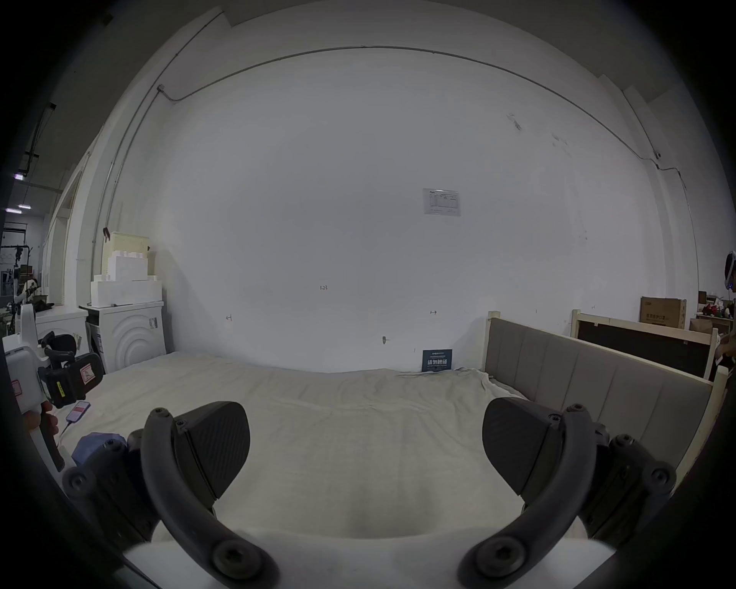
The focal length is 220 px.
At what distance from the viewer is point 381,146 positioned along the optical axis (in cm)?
113.9

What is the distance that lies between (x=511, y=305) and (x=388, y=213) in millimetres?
932

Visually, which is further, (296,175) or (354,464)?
(296,175)

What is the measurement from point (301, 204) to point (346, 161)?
377 millimetres

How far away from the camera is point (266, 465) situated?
16.13 inches

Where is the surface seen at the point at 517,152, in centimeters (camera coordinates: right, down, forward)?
(108.0, -103.5, 111.0)

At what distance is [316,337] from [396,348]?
457 mm

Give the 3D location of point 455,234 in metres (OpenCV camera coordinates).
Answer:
(0.499, -0.349, 1.154)

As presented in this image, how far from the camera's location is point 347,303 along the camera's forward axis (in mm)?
1180

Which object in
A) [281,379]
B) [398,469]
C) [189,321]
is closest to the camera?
[398,469]

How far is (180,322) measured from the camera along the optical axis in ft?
3.982

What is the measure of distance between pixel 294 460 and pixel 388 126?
5.604 feet

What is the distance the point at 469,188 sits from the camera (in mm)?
1139

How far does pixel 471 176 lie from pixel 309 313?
1.285 meters

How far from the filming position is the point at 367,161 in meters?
1.146

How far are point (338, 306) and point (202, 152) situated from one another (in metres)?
1.676

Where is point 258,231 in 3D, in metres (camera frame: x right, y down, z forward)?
(-0.663, -0.388, 1.178)

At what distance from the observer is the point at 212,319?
3.946 ft

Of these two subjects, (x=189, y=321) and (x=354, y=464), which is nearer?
(x=354, y=464)

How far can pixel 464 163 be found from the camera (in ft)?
3.713

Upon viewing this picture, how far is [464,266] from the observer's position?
1.159 meters

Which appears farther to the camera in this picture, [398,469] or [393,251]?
[393,251]

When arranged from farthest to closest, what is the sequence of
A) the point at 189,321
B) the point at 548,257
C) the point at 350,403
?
the point at 189,321
the point at 548,257
the point at 350,403
